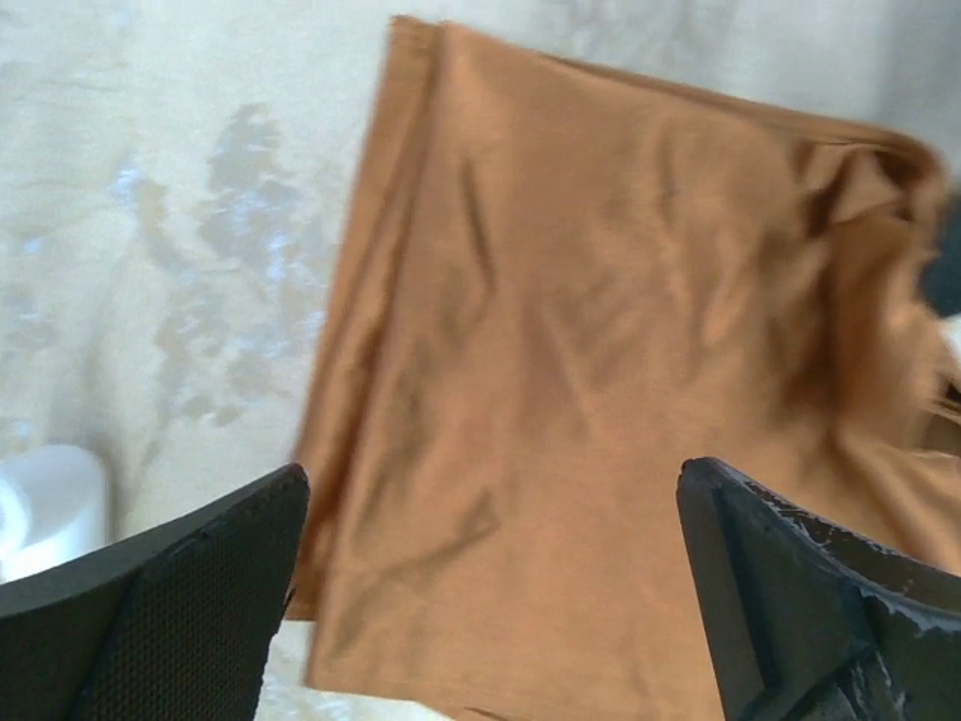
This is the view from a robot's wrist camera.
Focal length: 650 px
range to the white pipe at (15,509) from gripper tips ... 7.2 inches
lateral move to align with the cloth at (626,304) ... 1.6 inches to the right
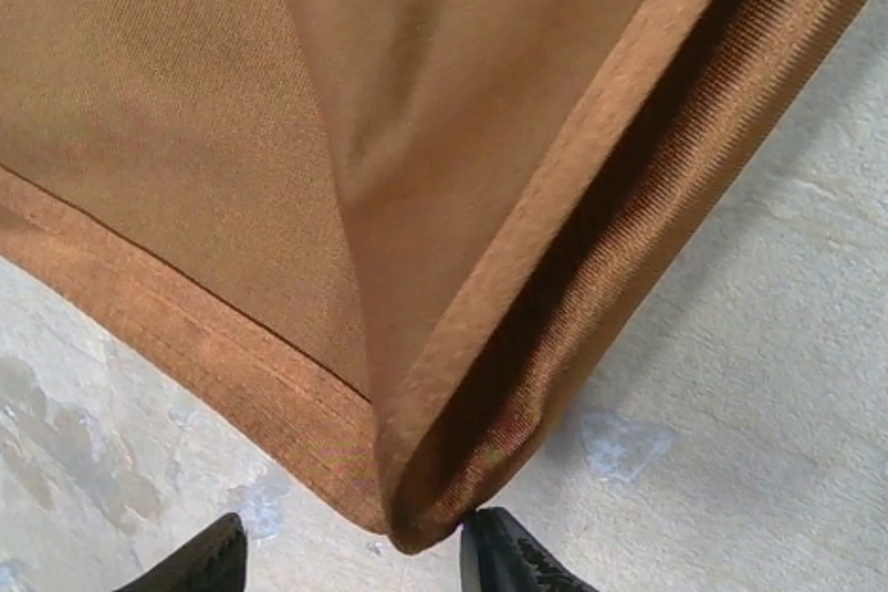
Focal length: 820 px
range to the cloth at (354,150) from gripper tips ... 2.6 inches
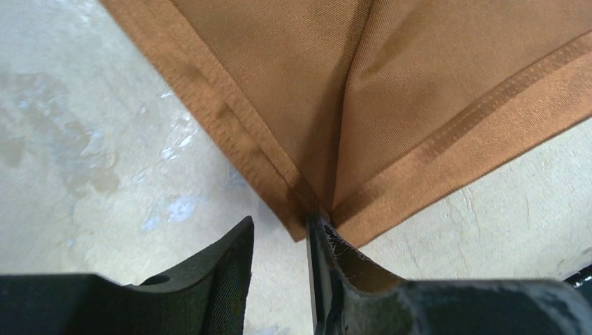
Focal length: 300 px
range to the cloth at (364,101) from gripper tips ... 2.7 inches
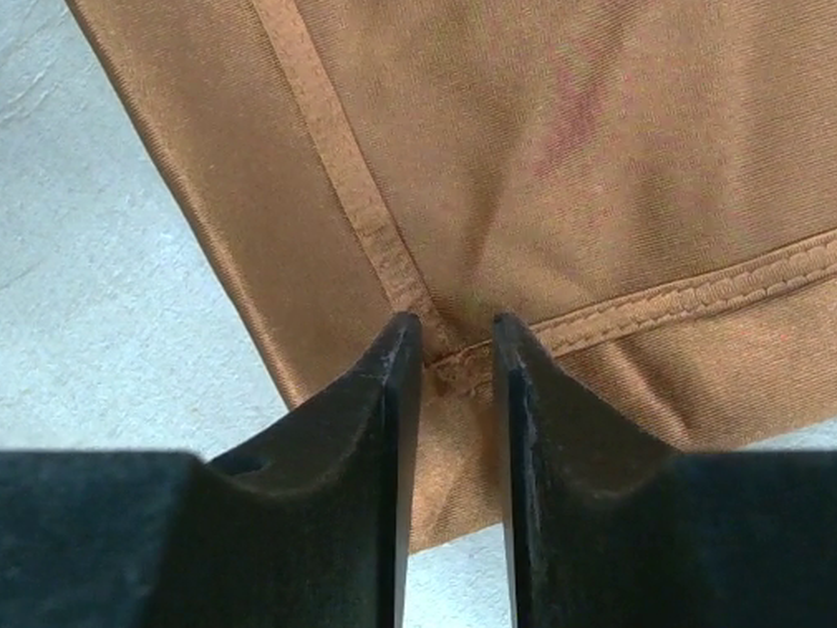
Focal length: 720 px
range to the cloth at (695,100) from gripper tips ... 2.6 inches
